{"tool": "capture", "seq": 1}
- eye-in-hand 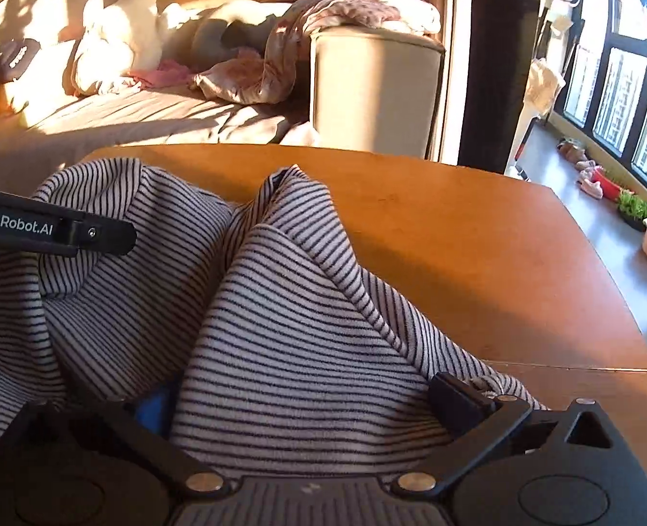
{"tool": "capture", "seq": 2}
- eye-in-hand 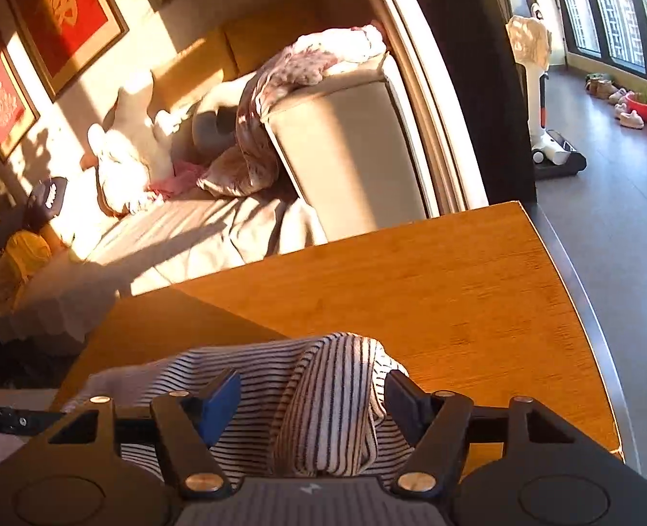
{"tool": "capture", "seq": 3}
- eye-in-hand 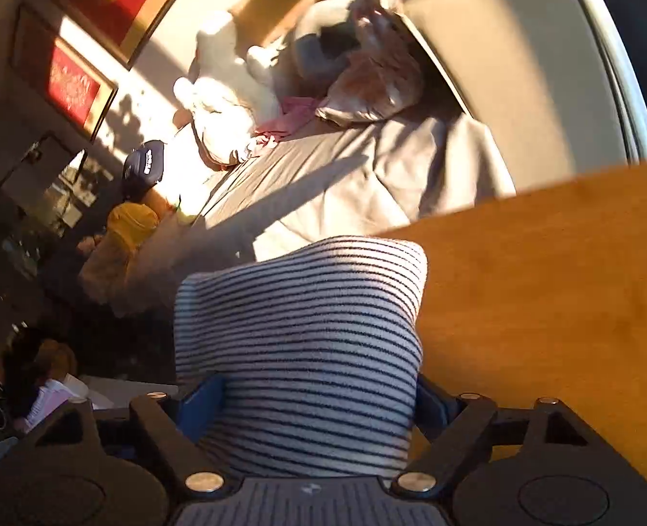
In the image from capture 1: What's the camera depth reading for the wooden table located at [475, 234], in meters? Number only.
0.297
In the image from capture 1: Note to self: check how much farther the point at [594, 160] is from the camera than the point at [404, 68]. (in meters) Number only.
1.814
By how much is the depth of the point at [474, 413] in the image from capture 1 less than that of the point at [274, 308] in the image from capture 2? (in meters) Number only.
0.255
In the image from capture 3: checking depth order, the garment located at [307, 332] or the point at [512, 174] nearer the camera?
garment located at [307, 332]
